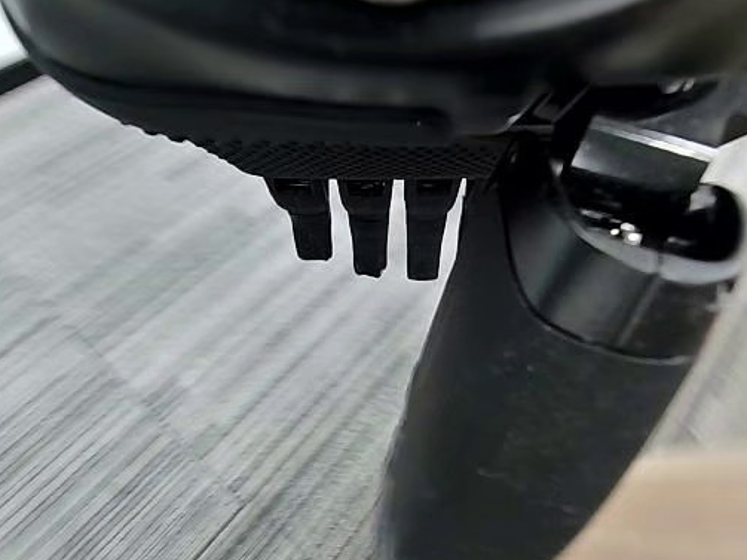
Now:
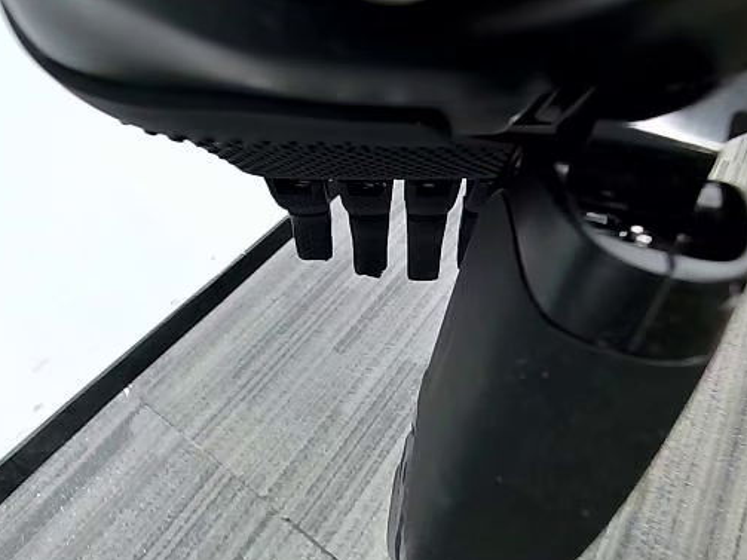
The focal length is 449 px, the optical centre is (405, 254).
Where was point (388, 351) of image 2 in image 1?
[235, 211]
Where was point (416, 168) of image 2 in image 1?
on the gripper
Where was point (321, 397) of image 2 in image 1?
[156, 239]
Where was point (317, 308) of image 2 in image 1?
[173, 149]
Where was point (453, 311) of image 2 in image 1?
on the gripper
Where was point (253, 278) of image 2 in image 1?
hidden
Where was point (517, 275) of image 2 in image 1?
on the gripper
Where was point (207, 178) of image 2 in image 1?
out of view
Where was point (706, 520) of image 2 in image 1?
hidden
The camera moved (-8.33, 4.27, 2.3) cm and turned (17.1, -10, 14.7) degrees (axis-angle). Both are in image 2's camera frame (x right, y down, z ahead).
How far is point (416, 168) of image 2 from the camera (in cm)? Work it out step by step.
In image 1: it moves with the camera, so can't triangulate
Depth ~ 7.8 cm
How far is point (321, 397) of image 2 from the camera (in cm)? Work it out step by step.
In image 1: (156, 239)
Lens distortion: small
With the camera's turn undone = (156, 239) rotated by (-17.1, 10, -14.7) degrees = (261, 424)
Shift in x = 261 - 321 = -60 px
Pixels from centre = 261 - 405 = -144 px
Depth = (focal length * move right - pixels from centre * move ahead) / shift = (449 * (-8.33) - (-144) * 2.3) / (-60) = (-3740.17 - (-331.2)) / (-60) = -3408.97 / (-60) = 56.8 cm
